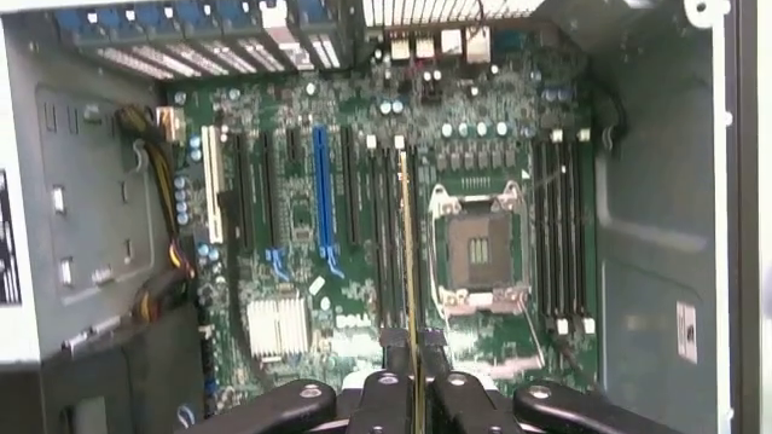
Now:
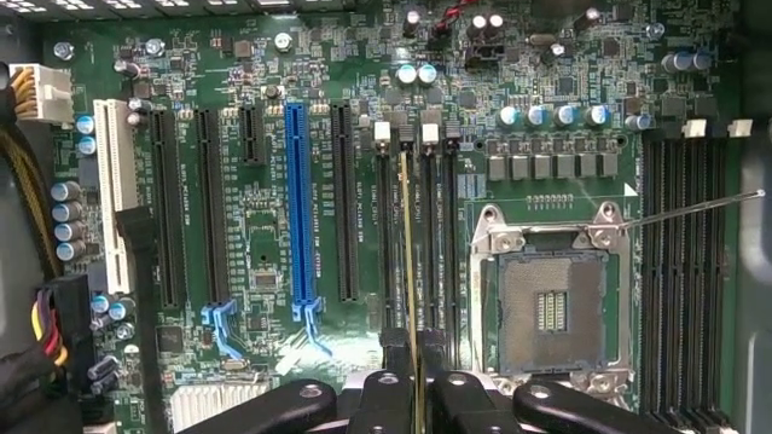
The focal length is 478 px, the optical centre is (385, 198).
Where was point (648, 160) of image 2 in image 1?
[535, 155]
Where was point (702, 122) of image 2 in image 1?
[560, 132]
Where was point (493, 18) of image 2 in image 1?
[435, 73]
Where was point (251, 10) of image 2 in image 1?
[292, 71]
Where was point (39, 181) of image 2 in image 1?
[168, 177]
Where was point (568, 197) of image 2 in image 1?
[487, 179]
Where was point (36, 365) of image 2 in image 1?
[183, 275]
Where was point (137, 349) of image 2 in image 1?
[223, 280]
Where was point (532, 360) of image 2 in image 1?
[468, 281]
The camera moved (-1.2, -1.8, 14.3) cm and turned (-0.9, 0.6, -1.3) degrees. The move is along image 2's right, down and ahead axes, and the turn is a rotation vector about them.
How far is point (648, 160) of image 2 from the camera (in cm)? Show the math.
Same point in image 1: (535, 155)
Lens distortion: small
Without the rotation = (535, 155) rotated by (0.9, -0.6, 1.3) degrees = (531, 151)
Parallax in x = 531 - 648 = -117 px
Pixels from centre = 531 - 385 = 146 px
Depth = (focal length · move right - pixels from centre · move ahead) / parallax = (478 · (-1.2) - 146 · 14.3) / (-117) = (-573.6 - 2087.8) / (-117) = -2661.4 / (-117) = 22.7 cm
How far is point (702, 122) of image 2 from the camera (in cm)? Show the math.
Same point in image 1: (560, 132)
Lens distortion: small
Without the rotation = (560, 132) rotated by (0.9, -0.6, 1.3) degrees = (556, 129)
Parallax in x = 556 - 702 = -146 px
Pixels from centre = 556 - 385 = 171 px
Depth = (focal length · move right - pixels from centre · move ahead) / parallax = (478 · (-1.2) - 171 · 14.3) / (-146) = (-573.6 - 2445.3) / (-146) = -3018.9 / (-146) = 20.7 cm
